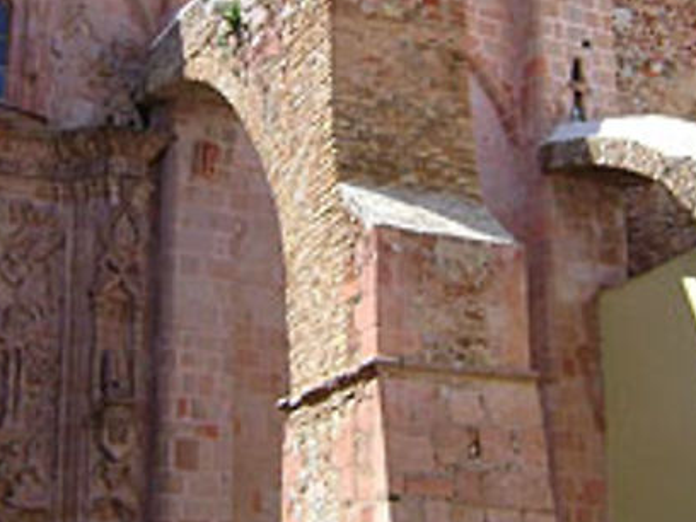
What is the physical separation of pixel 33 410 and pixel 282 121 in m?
3.17

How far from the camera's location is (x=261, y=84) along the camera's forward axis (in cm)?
1159

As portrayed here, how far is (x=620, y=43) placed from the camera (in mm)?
16259

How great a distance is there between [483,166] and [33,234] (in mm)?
4172

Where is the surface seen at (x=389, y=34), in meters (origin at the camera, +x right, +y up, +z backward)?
(0.27, 1.44, -10.77)

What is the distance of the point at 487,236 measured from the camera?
402 inches

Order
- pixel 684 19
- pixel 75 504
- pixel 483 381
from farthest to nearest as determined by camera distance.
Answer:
1. pixel 684 19
2. pixel 75 504
3. pixel 483 381

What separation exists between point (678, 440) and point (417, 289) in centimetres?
432

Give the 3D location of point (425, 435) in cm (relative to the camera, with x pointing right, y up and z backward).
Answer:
(43, -96, -948)

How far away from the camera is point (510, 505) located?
31.4ft

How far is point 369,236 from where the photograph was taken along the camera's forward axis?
9.78 metres

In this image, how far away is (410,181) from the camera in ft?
34.5

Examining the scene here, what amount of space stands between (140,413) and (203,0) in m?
3.16

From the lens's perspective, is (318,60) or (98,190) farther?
(98,190)

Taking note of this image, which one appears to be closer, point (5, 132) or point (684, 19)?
point (5, 132)

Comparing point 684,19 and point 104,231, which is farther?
point 684,19

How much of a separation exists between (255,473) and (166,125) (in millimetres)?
2841

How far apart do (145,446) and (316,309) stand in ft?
9.26

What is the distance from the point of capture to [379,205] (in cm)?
1012

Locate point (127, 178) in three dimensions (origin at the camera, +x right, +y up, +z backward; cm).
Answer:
(-173, 65, -1321)

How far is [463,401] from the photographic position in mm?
9694

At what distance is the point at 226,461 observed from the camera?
42.0 ft

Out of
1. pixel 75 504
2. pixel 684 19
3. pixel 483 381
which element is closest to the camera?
pixel 483 381
